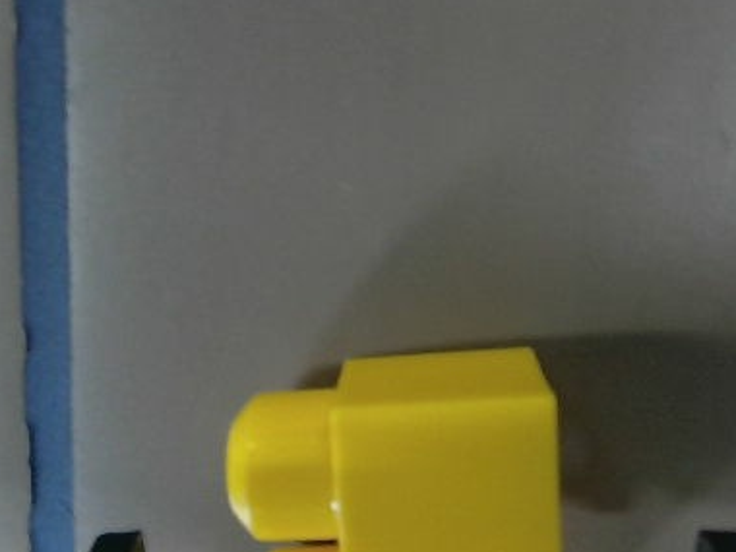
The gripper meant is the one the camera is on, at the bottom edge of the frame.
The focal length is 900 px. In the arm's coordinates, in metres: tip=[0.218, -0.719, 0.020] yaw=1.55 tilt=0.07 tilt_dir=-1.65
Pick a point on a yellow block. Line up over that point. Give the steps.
Yellow block: at (401, 525)
Spot straight below the gripper: (427, 550)
Error right in the picture ≈ -0.004 m
Error up in the picture ≈ 0.009 m
Picture right, in the arm's axes = (cos(yaw), sin(yaw)) = (cos(1.55), sin(1.55)) = (0.021, 1.000)
Picture up, in the arm's axes = (-sin(yaw), cos(yaw)) = (-1.000, 0.021)
Move = error right · picture right + error up · picture up = -0.004 · (0.021, 1.000) + 0.009 · (-1.000, 0.021) = (-0.009, -0.004) m
New position = tip + move = (0.218, -0.719) + (-0.009, -0.004) = (0.209, -0.723) m
Distance to move = √((-0.009)² + (-0.004)²) = 0.010 m
Lined up already (within 0.02 m)? 0.010 < 0.02, so yes
